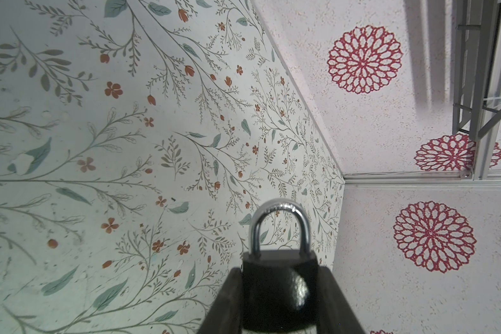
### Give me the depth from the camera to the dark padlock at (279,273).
8cm

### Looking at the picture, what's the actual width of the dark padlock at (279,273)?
3cm

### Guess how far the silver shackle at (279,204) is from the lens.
9cm

